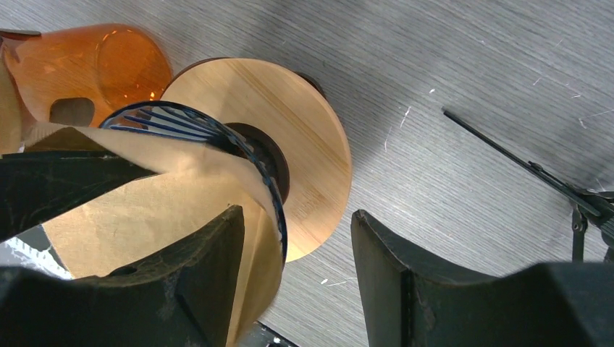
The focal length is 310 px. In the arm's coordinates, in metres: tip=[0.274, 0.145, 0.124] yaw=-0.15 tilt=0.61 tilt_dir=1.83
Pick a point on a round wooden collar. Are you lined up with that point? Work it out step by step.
Round wooden collar: at (248, 92)
Going straight down, the gripper lands at: (308, 198)
Gap right in the picture ~ -0.030 m
Gap up in the picture ~ 0.055 m
Picture right, in the arm's axes = (cos(yaw), sin(yaw)) = (cos(-0.15), sin(-0.15)) = (0.989, -0.149)
Picture up, in the arm's axes = (-sin(yaw), cos(yaw)) = (0.149, 0.989)
Move = gap right * picture right + gap up * picture up = -0.030 * (0.989, -0.149) + 0.055 * (0.149, 0.989) = (-0.021, 0.059) m
Target = tip + move = (0.274, 0.145) + (-0.021, 0.059) = (0.253, 0.204) m
Length of the move = sqrt((-0.021)**2 + 0.059**2) = 0.063 m
Lined up (within 0.02 m)? 0.063 >= 0.02, so no
